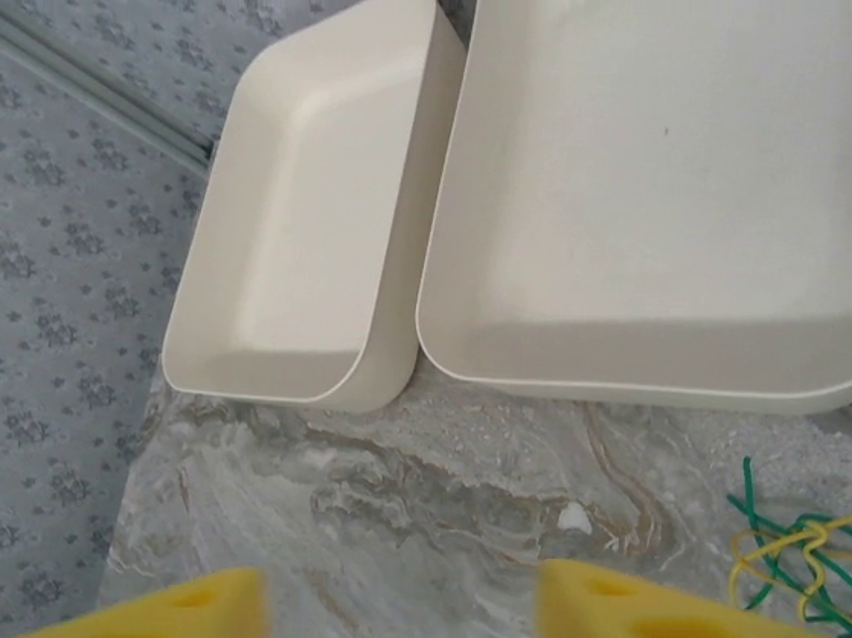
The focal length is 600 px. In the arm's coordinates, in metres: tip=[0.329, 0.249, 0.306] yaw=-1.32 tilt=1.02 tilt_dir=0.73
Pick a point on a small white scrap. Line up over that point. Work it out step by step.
Small white scrap: pixel (575, 518)
Where the gripper would land: (736, 607)
Gap right in the image ≈ -0.078 m
Gap up in the image ≈ 0.054 m
Image right, in the arm's axes = (cos(yaw), sin(yaw)) = (cos(-1.32), sin(-1.32)) = (0.248, -0.969)
Image up, in the arm's axes = (-sin(yaw), cos(yaw)) = (0.969, 0.248)
Move = gap right × image right + gap up × image up = -0.078 × (0.248, -0.969) + 0.054 × (0.969, 0.248) = (0.033, 0.089) m
Target = tip + move = (0.329, 0.249) + (0.033, 0.089) = (0.362, 0.338) m
Length of the move = √(0.033² + 0.089²) = 0.095 m
Already lined up (within 0.02 m)? 0.095 ≥ 0.02, so no
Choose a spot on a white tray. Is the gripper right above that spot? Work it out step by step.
White tray: pixel (656, 235)
Where the gripper would land: (736, 607)
Gap right in the image ≈ 0.005 m, ignoring height (the point only appears left of the landing spot because of the viewpoint)
Gap up in the image ≈ 0.222 m
Image right, in the arm's axes = (cos(yaw), sin(yaw)) = (cos(-1.32), sin(-1.32)) = (0.248, -0.969)
Image up, in the arm's axes = (-sin(yaw), cos(yaw)) = (0.969, 0.248)
Move = gap right × image right + gap up × image up = 0.005 × (0.248, -0.969) + 0.222 × (0.969, 0.248) = (0.216, 0.050) m
Target = tip + move = (0.329, 0.249) + (0.216, 0.050) = (0.545, 0.299) m
Length of the move = √(0.216² + 0.050²) = 0.222 m
Lined up (within 0.02 m)? 0.222 ≥ 0.02, so no
